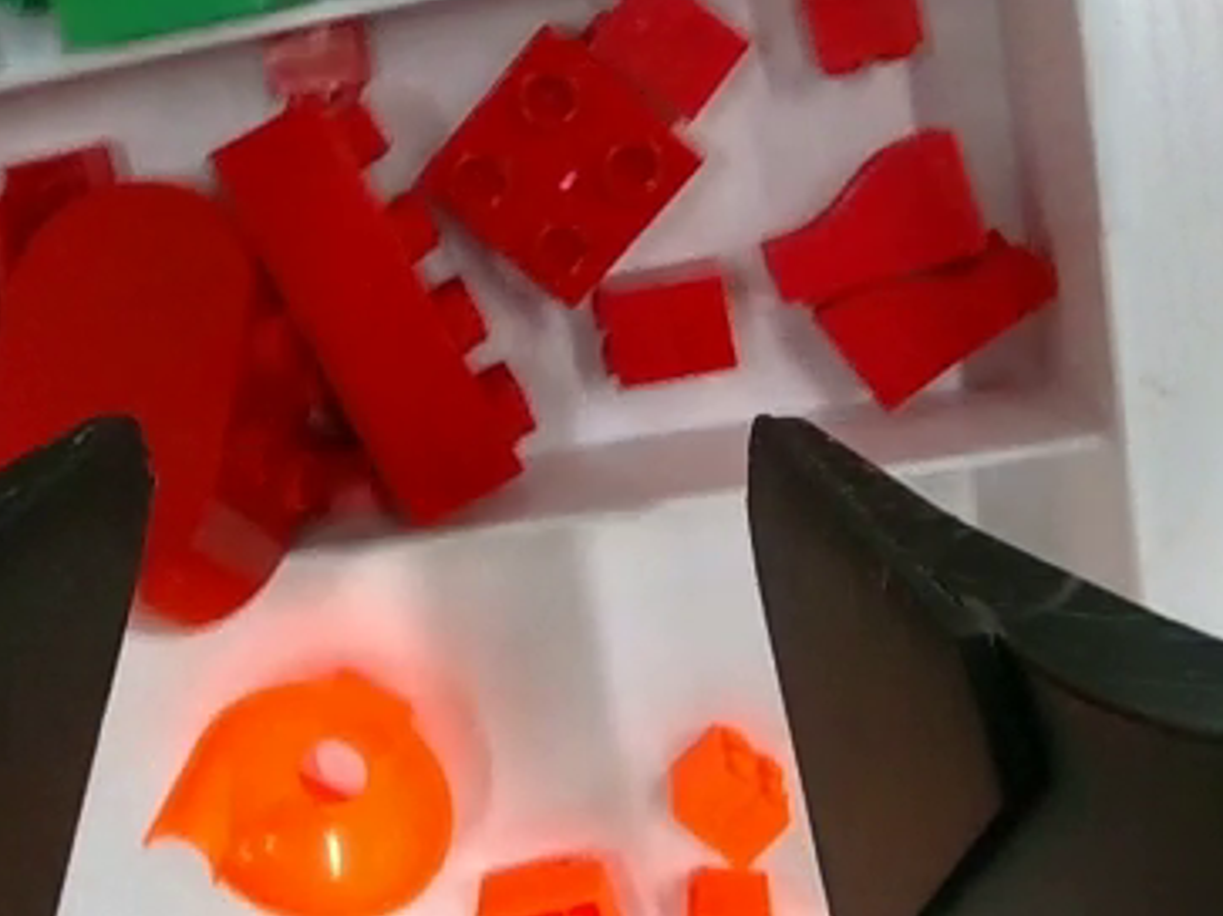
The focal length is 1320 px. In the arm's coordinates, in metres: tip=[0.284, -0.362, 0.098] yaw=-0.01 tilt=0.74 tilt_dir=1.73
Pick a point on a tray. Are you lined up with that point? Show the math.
Tray: at (1076, 149)
Spot straight below the gripper: (496, 359)
Error right in the picture ~ 0.080 m
Error up in the picture ~ 0.031 m
Picture right, in the arm's axes = (cos(yaw), sin(yaw)) = (cos(-0.01), sin(-0.01)) = (1.000, -0.010)
Picture up, in the arm's axes = (-sin(yaw), cos(yaw)) = (0.010, 1.000)
Move = error right * picture right + error up * picture up = 0.080 * (1.000, -0.010) + 0.031 * (0.010, 1.000) = (0.080, 0.030) m
Target = tip + move = (0.284, -0.362) + (0.080, 0.030) = (0.364, -0.332) m
Length of the move = sqrt(0.080**2 + 0.030**2) = 0.085 m
Lined up (within 0.02 m)? 0.085 >= 0.02, so no
